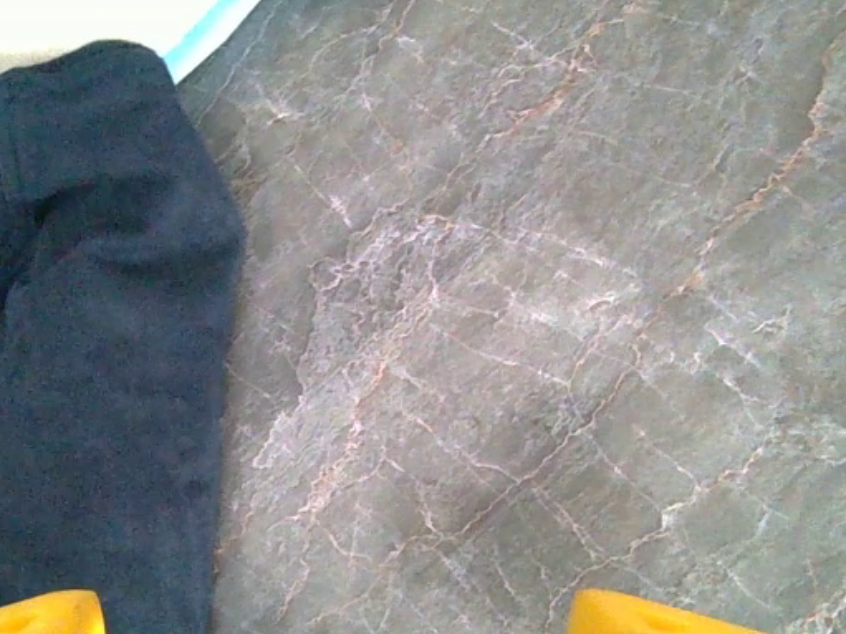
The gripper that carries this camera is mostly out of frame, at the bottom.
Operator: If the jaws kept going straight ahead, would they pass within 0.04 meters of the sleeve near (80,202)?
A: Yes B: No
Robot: B
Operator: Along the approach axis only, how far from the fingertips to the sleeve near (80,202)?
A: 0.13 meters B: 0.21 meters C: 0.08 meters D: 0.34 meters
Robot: A
